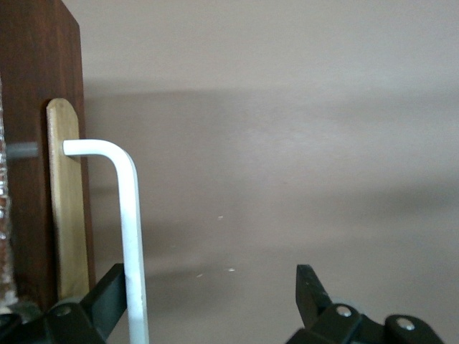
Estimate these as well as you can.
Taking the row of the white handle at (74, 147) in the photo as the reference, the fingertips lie below it.
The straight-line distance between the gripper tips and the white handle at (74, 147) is 4.2 inches.
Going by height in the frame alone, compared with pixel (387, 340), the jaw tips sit higher.
